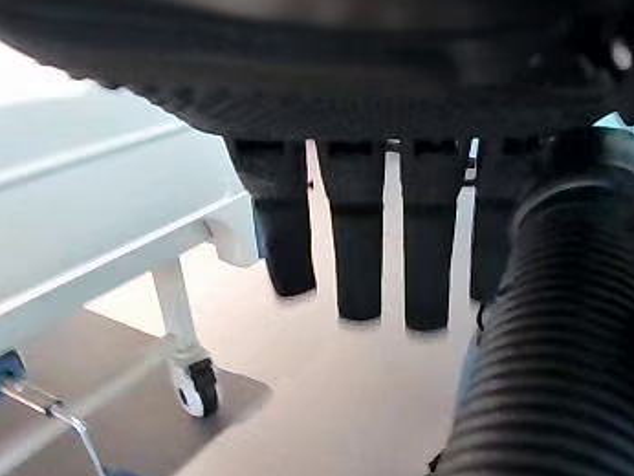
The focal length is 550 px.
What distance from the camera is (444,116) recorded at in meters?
0.069

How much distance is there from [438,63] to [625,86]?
19mm

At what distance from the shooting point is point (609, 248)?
0.065 m

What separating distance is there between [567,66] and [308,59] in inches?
1.02

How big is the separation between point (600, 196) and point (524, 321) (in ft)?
0.093

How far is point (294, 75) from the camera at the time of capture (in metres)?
0.063

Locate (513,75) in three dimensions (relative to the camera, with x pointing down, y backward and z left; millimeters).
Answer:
(-17, -57, -20)

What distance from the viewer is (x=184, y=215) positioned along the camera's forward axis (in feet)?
1.519

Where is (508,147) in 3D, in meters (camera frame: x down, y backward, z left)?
(-0.015, -0.090, -0.031)

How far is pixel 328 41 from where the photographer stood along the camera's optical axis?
57 millimetres

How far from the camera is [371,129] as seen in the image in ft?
0.261

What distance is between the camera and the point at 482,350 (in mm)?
58

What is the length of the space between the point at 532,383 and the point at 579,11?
1.35 inches

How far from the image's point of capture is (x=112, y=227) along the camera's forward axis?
42.6 centimetres

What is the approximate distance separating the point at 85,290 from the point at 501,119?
39.7 centimetres

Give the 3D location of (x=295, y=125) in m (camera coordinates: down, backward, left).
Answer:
(-0.015, -0.081, 0.002)

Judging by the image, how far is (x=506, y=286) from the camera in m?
0.066

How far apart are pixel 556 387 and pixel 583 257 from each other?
0.022 m
